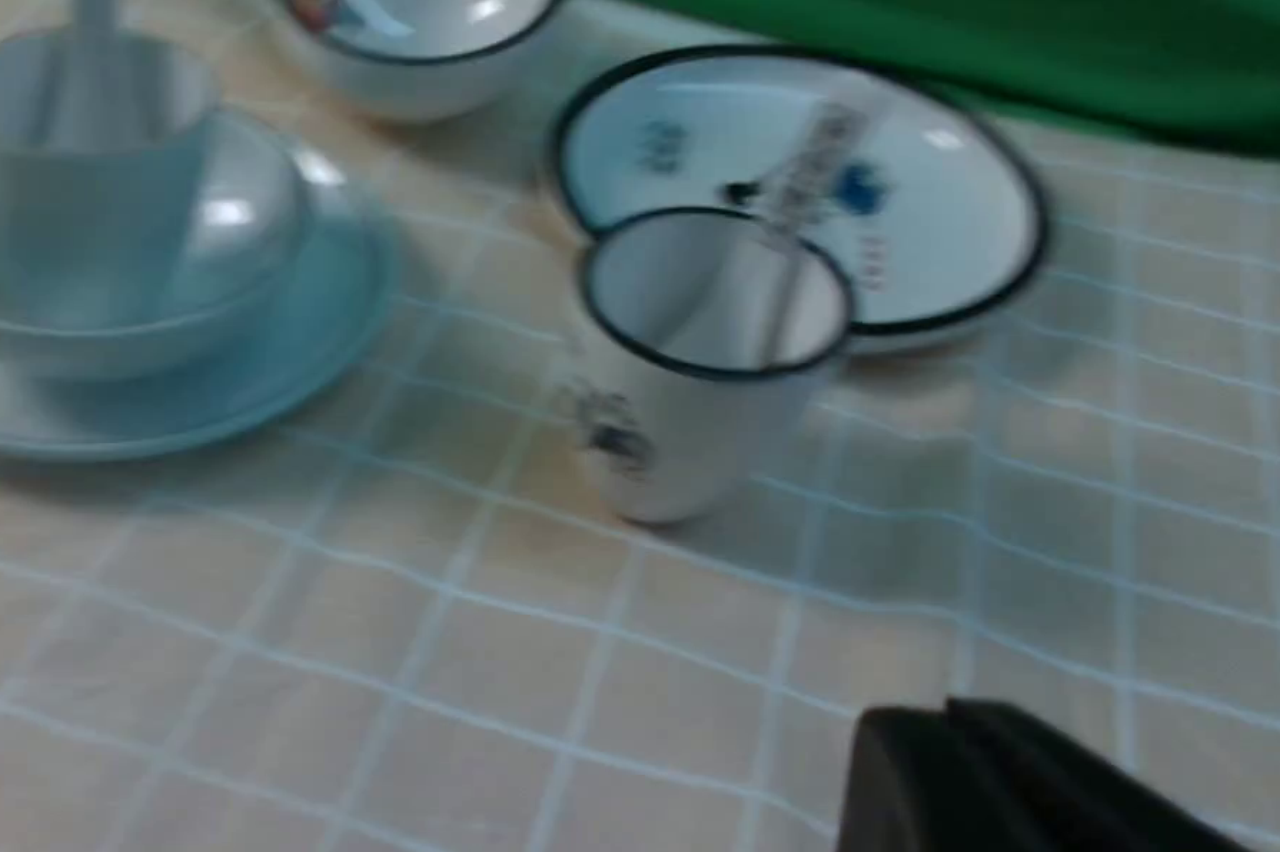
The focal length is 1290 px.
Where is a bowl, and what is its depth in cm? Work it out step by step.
Location: (416, 12)
Edges: (273, 25), (549, 25)
Size in the image = 549 − 273 = 276 px
True size ≈ 10.1 cm
Depth = focal length × true size ÷ size in the image = 1290 × 10.1 ÷ 276 = 47.2 cm
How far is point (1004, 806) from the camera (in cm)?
9.8
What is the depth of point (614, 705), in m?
0.344
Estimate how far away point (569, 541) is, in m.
0.380
